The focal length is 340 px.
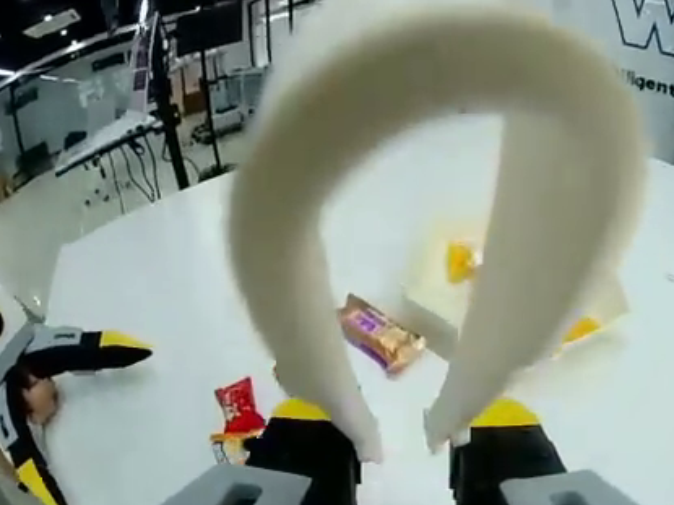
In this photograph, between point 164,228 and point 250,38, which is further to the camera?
point 250,38

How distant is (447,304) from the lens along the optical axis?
0.831ft

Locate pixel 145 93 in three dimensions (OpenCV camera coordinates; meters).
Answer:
(-0.437, -0.331, 0.608)

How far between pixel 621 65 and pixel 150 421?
2733mm

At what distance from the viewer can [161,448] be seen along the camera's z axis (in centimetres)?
19.8

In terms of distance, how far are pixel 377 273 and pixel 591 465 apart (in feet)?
0.854

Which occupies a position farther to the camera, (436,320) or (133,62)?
(133,62)

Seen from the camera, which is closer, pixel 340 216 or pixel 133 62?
pixel 340 216

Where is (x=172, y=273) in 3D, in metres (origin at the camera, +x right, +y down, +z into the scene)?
(-0.200, 0.027, 0.381)

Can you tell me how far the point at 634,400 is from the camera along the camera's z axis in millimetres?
166

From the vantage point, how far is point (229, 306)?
0.325 meters

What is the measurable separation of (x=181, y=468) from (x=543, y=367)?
27.5 cm

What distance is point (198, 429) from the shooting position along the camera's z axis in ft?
0.699

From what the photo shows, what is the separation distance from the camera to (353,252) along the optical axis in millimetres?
380

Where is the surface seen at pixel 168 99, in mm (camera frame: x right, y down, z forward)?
(-464, -386, 764)

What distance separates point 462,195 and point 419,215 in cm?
8.8

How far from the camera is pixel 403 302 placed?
0.303 m

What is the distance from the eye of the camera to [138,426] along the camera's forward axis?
0.213 m

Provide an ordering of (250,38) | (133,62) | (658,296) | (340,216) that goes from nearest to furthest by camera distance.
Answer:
1. (658,296)
2. (340,216)
3. (133,62)
4. (250,38)

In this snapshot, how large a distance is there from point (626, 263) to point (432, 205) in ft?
0.878

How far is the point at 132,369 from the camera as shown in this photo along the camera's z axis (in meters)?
0.263

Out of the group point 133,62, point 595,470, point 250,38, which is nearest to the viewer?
point 595,470

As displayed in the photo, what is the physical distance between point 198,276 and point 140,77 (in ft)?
1.976
